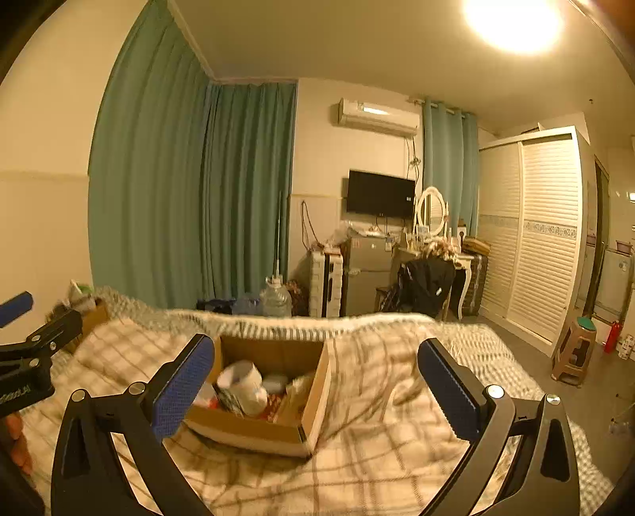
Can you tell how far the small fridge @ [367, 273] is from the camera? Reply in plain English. The estimated depth of the small fridge @ [367, 273] from the camera is 2.15m.
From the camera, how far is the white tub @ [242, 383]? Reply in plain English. In camera coordinates, the white tub @ [242, 383] has a depth of 0.35m.
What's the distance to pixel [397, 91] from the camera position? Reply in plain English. Seen from the camera, pixel [397, 91] lies at a depth of 2.16m.
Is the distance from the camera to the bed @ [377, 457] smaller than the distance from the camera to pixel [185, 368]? No
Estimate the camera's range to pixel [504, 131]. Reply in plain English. The photo places pixel [504, 131] at a depth of 2.27m.
